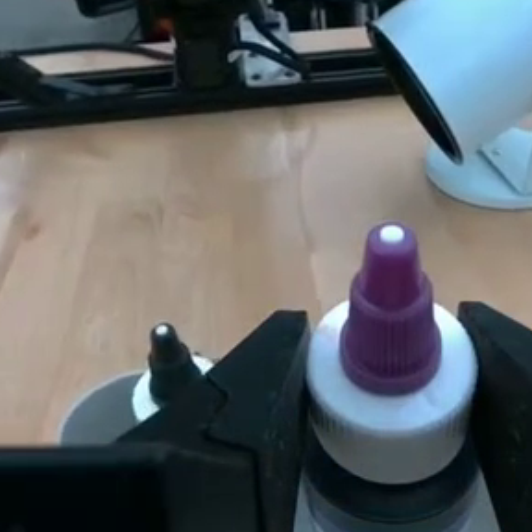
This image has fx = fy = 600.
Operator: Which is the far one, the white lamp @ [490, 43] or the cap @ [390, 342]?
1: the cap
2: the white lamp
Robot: 2
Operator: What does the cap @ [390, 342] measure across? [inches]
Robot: 0.4 in
